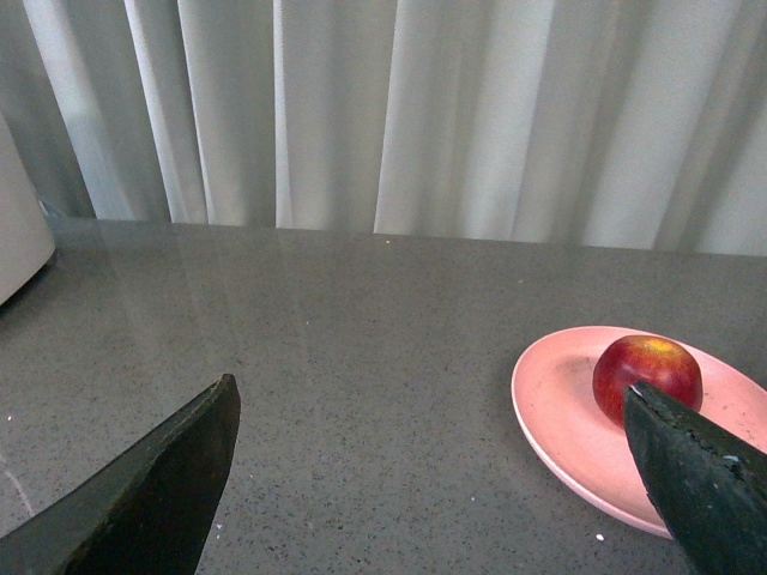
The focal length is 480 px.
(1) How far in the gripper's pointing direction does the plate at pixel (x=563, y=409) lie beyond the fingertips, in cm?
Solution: 23.3 centimetres
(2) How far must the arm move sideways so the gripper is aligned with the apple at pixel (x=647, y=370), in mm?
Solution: right 195 millimetres
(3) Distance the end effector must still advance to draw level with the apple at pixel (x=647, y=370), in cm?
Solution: 20.9 centimetres
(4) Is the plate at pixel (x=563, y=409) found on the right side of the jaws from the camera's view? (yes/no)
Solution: yes
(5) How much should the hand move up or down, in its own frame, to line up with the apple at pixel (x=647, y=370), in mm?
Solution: down 164 millimetres
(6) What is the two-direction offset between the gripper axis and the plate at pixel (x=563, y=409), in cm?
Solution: right 15.0 centimetres, down 22.6 centimetres
